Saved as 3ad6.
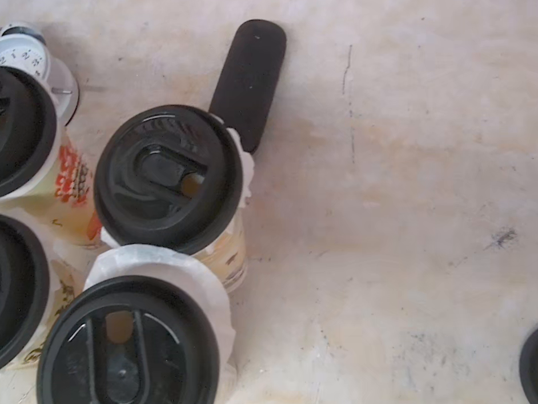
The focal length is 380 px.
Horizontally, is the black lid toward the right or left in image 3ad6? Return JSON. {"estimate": "left"}
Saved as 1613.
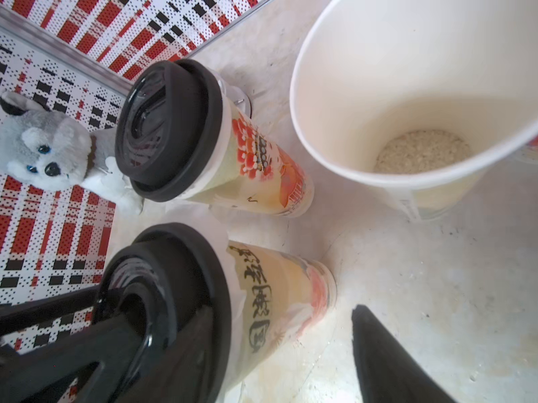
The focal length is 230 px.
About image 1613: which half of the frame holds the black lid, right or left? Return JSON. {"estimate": "left"}
